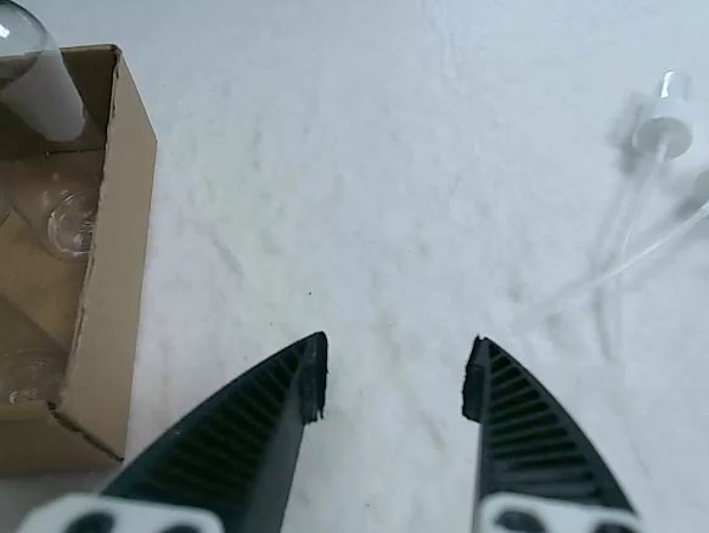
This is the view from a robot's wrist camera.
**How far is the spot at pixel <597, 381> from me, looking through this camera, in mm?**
About 207 millimeters

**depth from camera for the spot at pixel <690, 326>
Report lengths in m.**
About 0.219 meters

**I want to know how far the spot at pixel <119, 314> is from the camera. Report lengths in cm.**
About 20.3 centimeters

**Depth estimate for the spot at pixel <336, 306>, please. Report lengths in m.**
About 0.229 meters

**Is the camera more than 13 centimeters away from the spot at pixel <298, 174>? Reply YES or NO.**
YES

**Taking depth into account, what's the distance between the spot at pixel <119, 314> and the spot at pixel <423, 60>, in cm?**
About 22.1 centimeters

